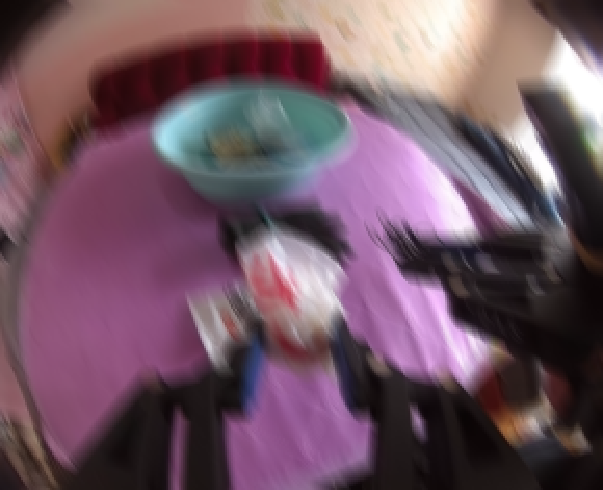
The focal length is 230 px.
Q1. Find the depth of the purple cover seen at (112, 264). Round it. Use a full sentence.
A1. The range from the camera to the purple cover seen at (112, 264) is 23 centimeters.

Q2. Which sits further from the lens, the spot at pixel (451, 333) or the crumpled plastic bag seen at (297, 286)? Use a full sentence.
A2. Seen from the camera, of the crumpled plastic bag seen at (297, 286) and the spot at pixel (451, 333) the further one is the spot at pixel (451, 333).

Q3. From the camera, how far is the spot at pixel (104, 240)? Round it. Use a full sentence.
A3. The scene depth at the spot at pixel (104, 240) is 24 centimeters.

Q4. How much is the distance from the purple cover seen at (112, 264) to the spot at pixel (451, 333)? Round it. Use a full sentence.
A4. A string stretched from the purple cover seen at (112, 264) to the spot at pixel (451, 333) would measure 45 centimeters.

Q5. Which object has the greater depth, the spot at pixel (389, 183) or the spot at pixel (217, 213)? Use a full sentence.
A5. Looking at the spot at pixel (389, 183) and the spot at pixel (217, 213), the one further back is the spot at pixel (389, 183).

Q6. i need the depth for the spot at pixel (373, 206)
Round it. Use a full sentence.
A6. Looking through the camera, the spot at pixel (373, 206) is about 32 centimeters away.

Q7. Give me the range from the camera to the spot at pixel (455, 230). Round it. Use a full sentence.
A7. The spot at pixel (455, 230) lies at roughly 32 centimeters from the camera.

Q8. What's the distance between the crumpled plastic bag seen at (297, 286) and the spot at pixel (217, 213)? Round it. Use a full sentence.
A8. Going straight from the crumpled plastic bag seen at (297, 286) to the spot at pixel (217, 213) covers 23 centimeters.

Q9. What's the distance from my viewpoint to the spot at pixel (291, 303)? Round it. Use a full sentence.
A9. Along the camera's viewing axis, the spot at pixel (291, 303) is 10 centimeters out.

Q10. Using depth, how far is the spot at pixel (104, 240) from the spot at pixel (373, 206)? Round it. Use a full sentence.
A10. The spot at pixel (373, 206) lies at a distance from the spot at pixel (104, 240) of about 40 centimeters.

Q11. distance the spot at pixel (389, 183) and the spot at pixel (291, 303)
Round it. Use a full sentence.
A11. The real-world distance between the spot at pixel (389, 183) and the spot at pixel (291, 303) is approximately 33 centimeters.

